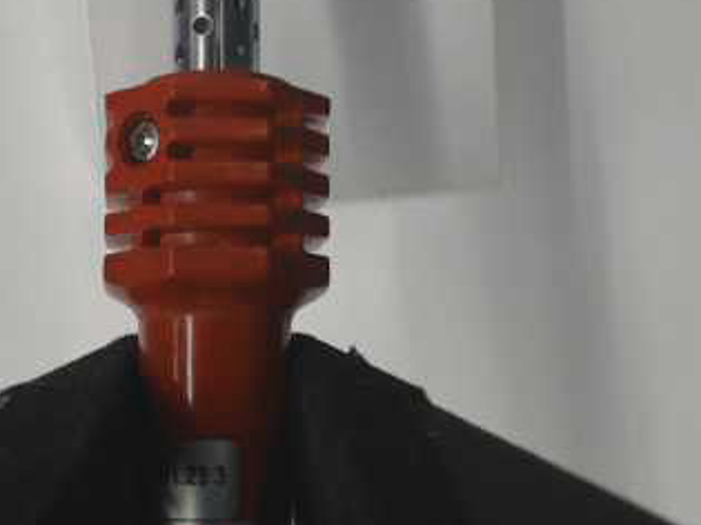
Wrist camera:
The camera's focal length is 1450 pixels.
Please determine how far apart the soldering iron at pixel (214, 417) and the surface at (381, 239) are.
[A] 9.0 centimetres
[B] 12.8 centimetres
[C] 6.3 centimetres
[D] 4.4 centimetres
A
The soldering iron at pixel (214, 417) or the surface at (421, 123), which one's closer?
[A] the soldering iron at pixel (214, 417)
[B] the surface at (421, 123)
A
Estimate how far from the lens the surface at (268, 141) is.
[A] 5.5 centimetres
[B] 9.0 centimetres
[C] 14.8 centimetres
C
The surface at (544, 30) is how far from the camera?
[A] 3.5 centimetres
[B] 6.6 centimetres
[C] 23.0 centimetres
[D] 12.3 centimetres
C
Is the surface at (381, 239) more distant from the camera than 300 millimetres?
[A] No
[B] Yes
A
